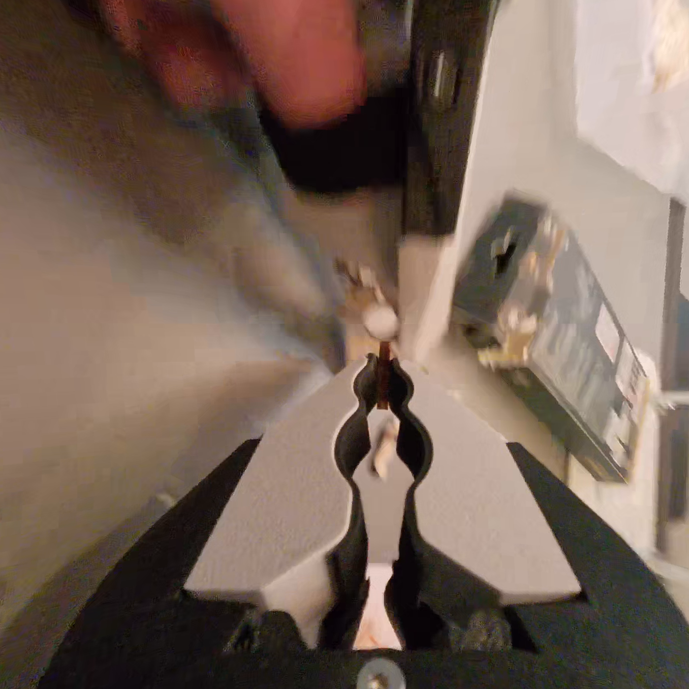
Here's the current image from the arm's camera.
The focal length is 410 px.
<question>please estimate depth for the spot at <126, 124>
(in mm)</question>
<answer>It's about 145 mm away.</answer>
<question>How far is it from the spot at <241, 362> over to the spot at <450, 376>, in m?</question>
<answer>That's roughly 0.115 m.</answer>
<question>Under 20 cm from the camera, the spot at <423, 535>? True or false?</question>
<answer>True.</answer>
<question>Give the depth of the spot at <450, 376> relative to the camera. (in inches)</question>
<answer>Estimated at 8.6 in.</answer>
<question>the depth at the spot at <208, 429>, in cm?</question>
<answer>The depth is 14.7 cm.</answer>
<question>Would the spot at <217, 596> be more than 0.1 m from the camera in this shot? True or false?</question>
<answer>False.</answer>
